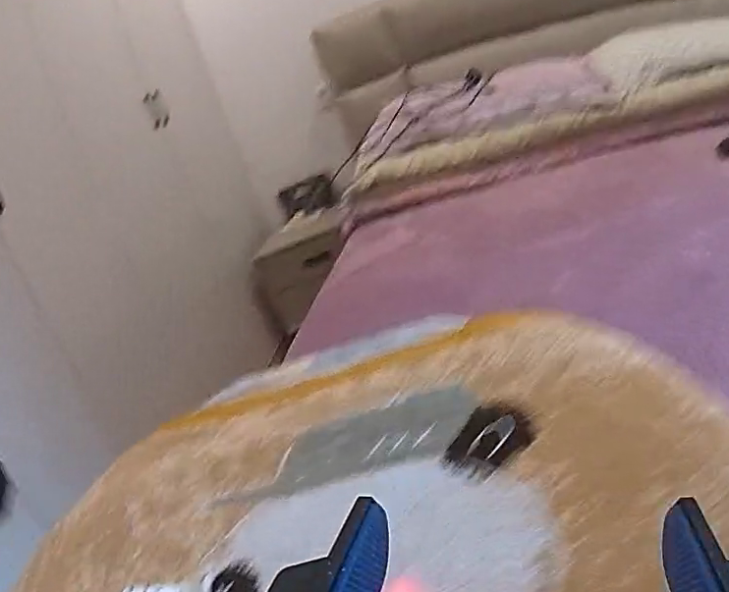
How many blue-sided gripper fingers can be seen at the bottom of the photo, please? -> There are two blue-sided gripper fingers.
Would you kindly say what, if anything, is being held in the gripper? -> Nothing that can be seen
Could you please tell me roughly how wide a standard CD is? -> About 12 centimetres
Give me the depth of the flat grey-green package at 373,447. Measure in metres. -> Estimated at 0.381 meters.
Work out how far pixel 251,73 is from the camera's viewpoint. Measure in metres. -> Somewhere near 2.369 meters.
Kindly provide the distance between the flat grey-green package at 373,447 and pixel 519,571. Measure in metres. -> About 0.149 meters, straight-line.
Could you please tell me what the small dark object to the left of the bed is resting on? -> On the nightstand
